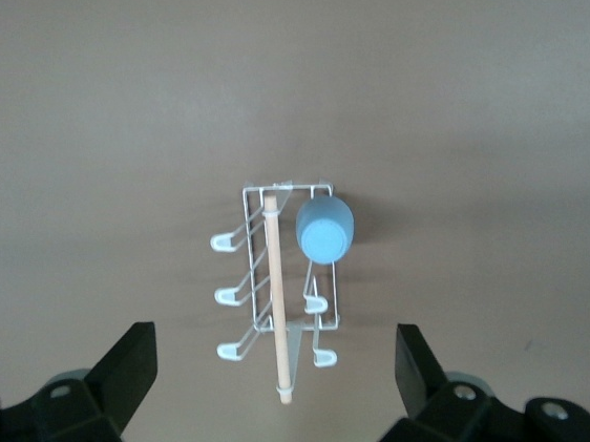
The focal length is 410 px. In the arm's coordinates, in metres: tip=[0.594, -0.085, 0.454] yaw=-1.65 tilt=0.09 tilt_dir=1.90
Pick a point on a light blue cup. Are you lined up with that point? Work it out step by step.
Light blue cup: pixel (324, 221)
Where the gripper would land: (315, 215)
Offset right in the image ≈ 0.011 m
Offset up in the image ≈ -0.004 m
Image right, in the arm's axes = (cos(yaw), sin(yaw)) = (cos(-1.65), sin(-1.65)) = (-0.079, -0.997)
Image up, in the arm's axes = (-sin(yaw), cos(yaw)) = (0.997, -0.079)
Move = offset right × image right + offset up × image up = 0.011 × (-0.079, -0.997) + (-0.004) × (0.997, -0.079) = (-0.005, -0.011) m
Target = tip + move = (0.594, -0.085) + (-0.005, -0.011) = (0.589, -0.096) m
Distance to move = √((-0.005)² + (-0.011)²) = 0.012 m
Lined up (within 0.02 m)? 0.012 < 0.02, so yes
